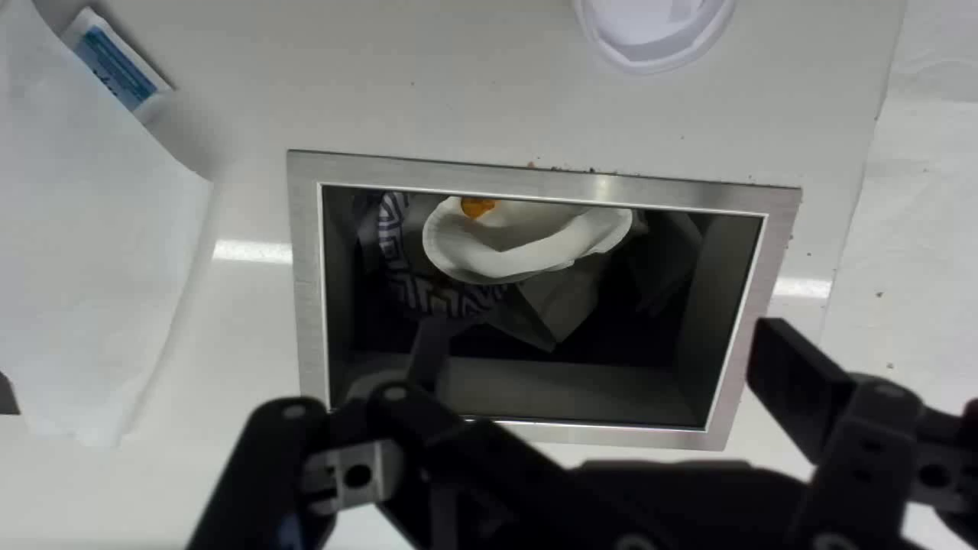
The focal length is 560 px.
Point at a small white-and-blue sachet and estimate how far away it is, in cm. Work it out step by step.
Location: (115, 64)
Opposite edges: (97, 78), (130, 46)
Span in the image = √((130 - 97)² + (78 - 46)²) = 46 px
Actual span ≈ 2.5 cm
Depth = focal length · actual span / span in the image = 560 · 2.5 / 46 = 30.4 cm
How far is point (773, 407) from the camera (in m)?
0.147
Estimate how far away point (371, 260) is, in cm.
53.3
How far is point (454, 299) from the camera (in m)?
0.561
